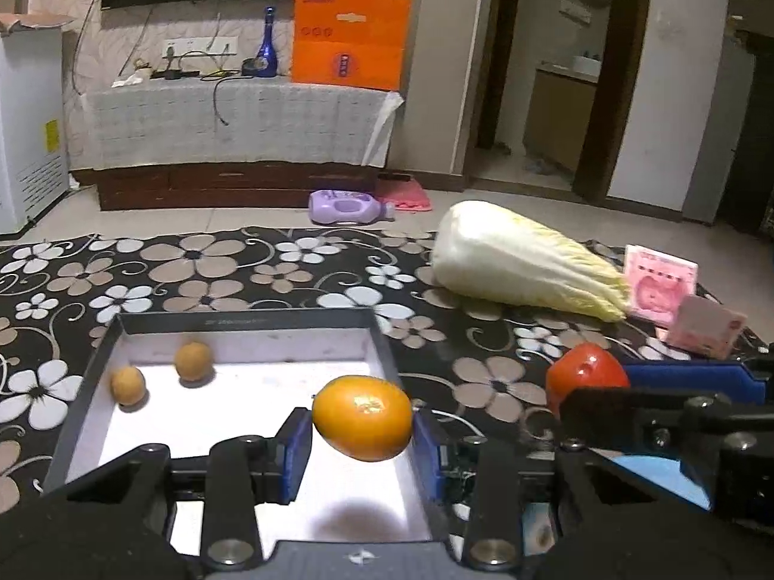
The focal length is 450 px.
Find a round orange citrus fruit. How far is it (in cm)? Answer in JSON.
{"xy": [363, 418], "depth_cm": 13.9}
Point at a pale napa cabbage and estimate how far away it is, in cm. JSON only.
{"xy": [525, 267], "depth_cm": 36.4}
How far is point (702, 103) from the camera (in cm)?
209.4
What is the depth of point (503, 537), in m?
0.062
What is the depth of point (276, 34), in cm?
161.5
